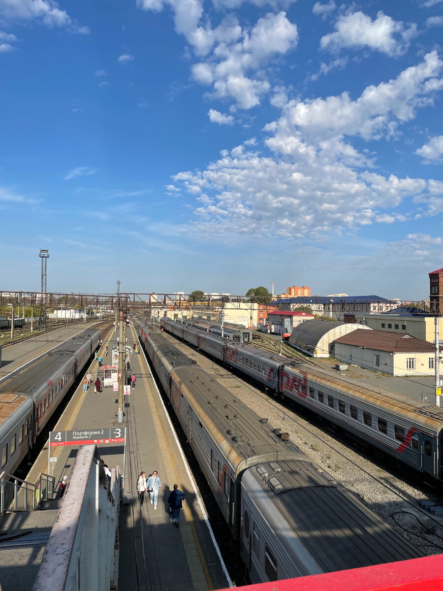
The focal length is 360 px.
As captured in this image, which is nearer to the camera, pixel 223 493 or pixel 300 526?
pixel 300 526

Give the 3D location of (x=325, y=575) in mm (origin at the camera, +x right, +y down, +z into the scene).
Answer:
(543, 1462, 1856)

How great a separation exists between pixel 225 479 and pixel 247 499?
1765 millimetres

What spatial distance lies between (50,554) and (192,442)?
11311 mm

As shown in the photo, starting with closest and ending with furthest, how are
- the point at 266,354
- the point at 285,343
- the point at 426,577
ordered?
the point at 426,577
the point at 266,354
the point at 285,343

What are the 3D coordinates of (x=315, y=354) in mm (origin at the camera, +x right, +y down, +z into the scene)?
(11868, 7468, 44812)

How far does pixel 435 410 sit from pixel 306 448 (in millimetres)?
5715

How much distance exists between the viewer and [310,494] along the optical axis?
706cm

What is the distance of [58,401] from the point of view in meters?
20.5

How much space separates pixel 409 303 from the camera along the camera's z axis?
64875 mm

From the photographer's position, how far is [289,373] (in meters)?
22.0

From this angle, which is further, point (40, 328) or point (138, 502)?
point (40, 328)

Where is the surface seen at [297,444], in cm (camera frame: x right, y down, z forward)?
(355, 695, 1661)

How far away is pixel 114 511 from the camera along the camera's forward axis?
8742 mm

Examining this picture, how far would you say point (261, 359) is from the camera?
86.2 feet

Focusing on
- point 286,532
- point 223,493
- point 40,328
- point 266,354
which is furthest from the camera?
point 40,328

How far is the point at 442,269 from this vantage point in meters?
64.6

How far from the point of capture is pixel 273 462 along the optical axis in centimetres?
847

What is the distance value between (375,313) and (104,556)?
55.7m

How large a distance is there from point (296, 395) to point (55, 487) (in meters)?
13.4

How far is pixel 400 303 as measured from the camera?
6378 centimetres

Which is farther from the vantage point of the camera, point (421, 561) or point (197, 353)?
point (197, 353)

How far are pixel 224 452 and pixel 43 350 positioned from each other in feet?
127
